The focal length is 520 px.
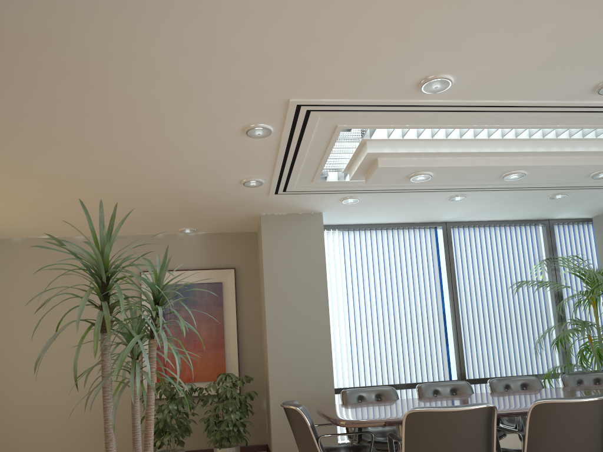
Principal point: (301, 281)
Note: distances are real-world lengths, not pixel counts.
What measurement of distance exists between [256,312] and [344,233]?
1.69 m

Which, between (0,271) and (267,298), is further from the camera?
(0,271)

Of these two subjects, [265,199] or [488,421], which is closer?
[488,421]

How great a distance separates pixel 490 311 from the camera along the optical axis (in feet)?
24.8

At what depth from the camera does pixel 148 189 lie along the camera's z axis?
17.7ft

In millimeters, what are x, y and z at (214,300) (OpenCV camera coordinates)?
(-1202, 266, 7188)

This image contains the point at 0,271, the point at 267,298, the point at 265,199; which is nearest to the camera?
the point at 265,199

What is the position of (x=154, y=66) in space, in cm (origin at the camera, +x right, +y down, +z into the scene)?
(-89, -131, 316)

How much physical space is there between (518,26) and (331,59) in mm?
1086

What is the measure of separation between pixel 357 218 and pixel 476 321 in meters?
2.33

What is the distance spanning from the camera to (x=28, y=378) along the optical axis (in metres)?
6.77

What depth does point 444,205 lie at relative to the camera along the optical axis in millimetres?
6646

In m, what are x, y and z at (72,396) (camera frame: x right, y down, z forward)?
(-3.01, 1.52, 6.81)

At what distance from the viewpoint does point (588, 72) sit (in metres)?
3.54

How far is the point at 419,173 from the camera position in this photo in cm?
480

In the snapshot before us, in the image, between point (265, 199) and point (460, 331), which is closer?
point (265, 199)

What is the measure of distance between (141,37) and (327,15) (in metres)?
1.03

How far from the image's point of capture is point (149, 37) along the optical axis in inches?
113

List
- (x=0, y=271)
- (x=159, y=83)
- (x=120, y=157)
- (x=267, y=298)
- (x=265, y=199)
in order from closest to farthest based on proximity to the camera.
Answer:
1. (x=159, y=83)
2. (x=120, y=157)
3. (x=265, y=199)
4. (x=267, y=298)
5. (x=0, y=271)

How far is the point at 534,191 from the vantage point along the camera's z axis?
624 cm

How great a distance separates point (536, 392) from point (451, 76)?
3239mm

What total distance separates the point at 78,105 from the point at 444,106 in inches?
104

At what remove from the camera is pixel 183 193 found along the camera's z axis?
5582 millimetres
